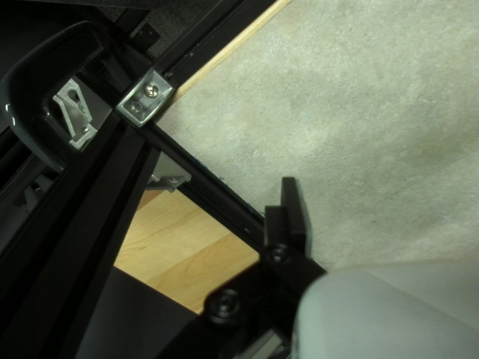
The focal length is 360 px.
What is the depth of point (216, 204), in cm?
27.5
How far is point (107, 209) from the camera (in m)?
0.18
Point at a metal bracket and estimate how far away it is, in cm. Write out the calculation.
Location: (148, 96)
Edges: (128, 117), (164, 78)
Apparent span = sqrt((164 - 128)**2 + (117 - 78)**2) = 53 px
True span ~ 3.4 cm
Distance = focal length * true span / apparent span = 360 * 3.4 / 53 = 23.1 cm
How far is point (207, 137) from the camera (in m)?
0.26
